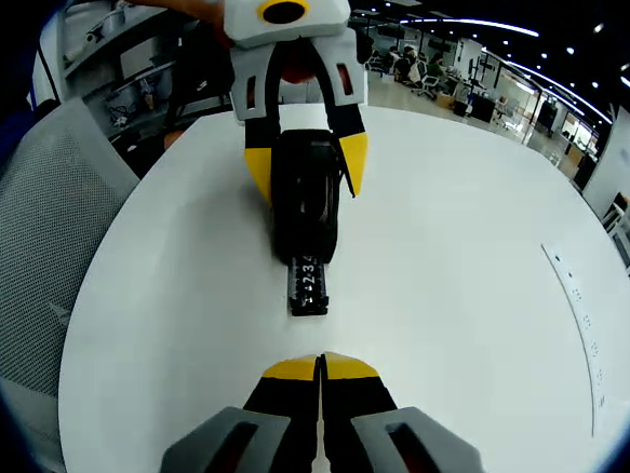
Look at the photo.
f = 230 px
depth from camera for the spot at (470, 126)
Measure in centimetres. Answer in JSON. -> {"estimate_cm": 48.7}
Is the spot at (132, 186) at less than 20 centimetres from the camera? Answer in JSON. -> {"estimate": false}
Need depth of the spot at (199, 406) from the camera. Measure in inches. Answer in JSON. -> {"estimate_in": 4.0}
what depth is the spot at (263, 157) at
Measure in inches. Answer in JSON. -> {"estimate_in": 6.1}
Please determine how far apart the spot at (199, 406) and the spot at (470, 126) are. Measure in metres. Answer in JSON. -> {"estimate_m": 0.770}
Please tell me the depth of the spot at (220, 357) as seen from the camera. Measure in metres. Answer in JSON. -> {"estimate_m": 0.127}
